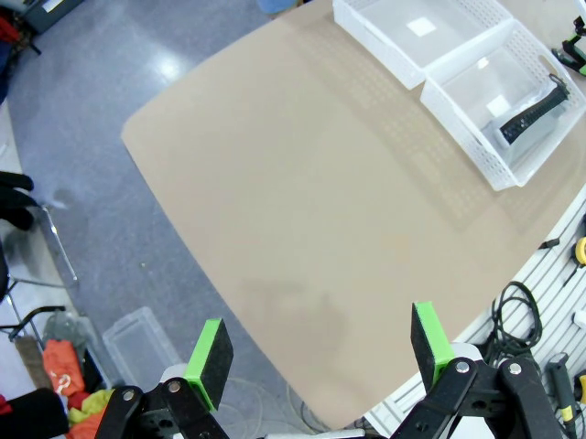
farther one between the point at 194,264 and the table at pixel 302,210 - The point at 194,264
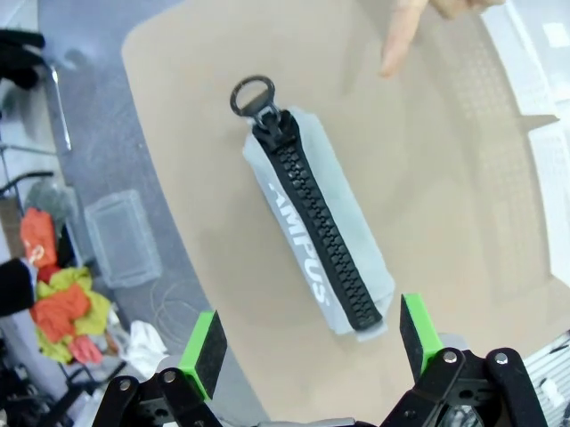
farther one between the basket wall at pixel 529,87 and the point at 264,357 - The point at 264,357
